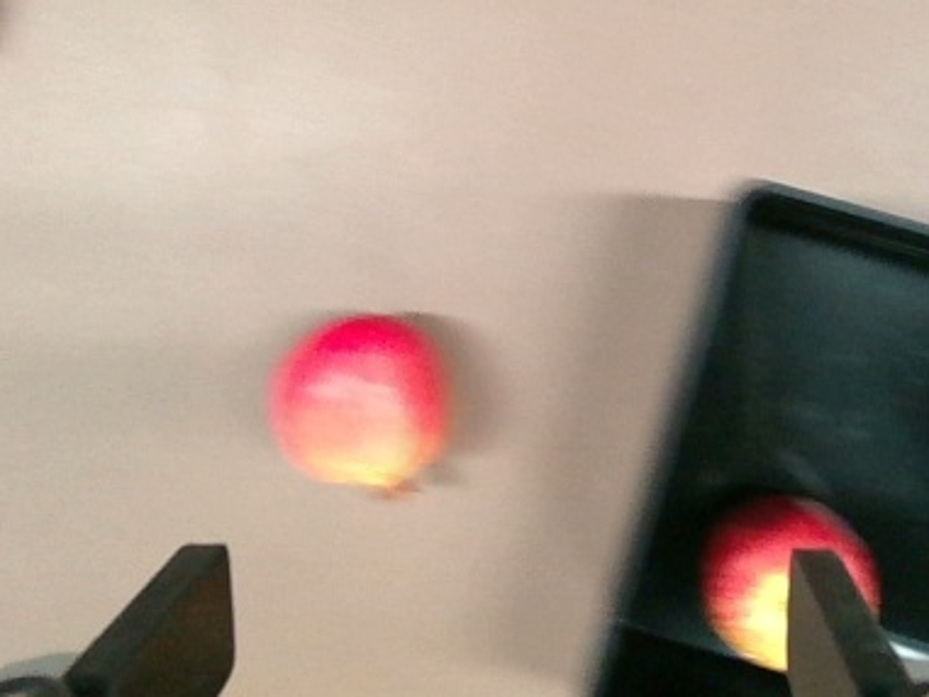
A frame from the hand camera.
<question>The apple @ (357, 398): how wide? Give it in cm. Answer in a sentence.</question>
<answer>The physical width of the apple @ (357, 398) comes out to 7.7 cm.</answer>
